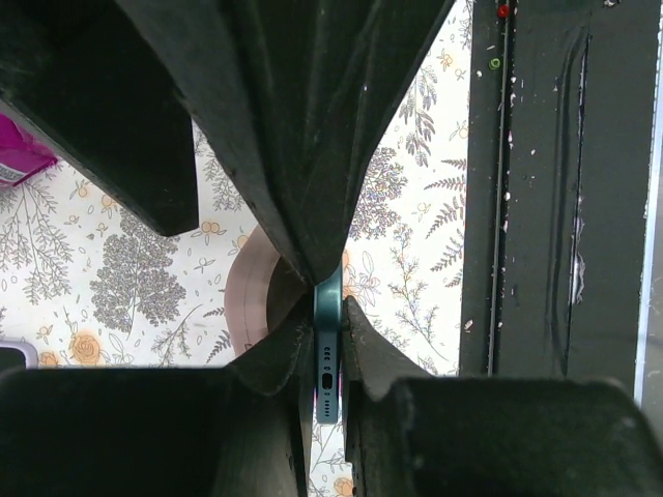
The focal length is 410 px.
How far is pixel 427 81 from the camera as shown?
348mm

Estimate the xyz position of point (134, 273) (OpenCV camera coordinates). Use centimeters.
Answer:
(-18.3, 2.0, 37.1)

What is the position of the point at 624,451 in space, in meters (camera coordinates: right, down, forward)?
(0.022, 0.015, 0.030)

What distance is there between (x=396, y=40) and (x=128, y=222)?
1.164 ft

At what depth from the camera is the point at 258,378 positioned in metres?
0.07

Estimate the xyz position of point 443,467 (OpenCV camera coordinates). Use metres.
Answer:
(0.009, 0.017, 0.032)

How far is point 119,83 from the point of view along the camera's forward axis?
0.309 ft

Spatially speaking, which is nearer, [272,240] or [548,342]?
[272,240]

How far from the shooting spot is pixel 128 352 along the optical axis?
0.38 metres

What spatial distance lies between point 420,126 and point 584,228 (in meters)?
0.17

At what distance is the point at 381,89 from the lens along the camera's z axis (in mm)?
79

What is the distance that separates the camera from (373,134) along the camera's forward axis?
0.282ft

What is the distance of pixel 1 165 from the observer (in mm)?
329

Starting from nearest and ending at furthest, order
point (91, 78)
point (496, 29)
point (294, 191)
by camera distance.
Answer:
point (294, 191)
point (91, 78)
point (496, 29)

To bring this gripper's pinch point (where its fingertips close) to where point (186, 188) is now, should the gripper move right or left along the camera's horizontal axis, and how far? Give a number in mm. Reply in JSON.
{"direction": "left", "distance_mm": 42}

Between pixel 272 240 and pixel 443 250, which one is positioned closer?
pixel 272 240

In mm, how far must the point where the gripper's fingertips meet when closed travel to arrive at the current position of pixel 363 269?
214

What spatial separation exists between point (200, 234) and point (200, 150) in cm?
7.5

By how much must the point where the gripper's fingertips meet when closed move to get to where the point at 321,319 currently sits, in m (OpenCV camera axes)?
(-0.001, -0.002, -0.042)

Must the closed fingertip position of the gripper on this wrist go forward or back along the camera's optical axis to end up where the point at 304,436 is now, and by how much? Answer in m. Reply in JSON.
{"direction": "back", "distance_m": 0.053}

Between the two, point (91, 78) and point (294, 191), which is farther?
point (91, 78)

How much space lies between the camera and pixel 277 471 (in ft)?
0.21

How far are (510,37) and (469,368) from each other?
0.29 meters

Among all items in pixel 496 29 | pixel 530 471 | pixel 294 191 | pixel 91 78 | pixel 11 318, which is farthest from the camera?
pixel 11 318

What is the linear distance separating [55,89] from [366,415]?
8.8 cm

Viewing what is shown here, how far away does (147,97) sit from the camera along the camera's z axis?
10.2 centimetres
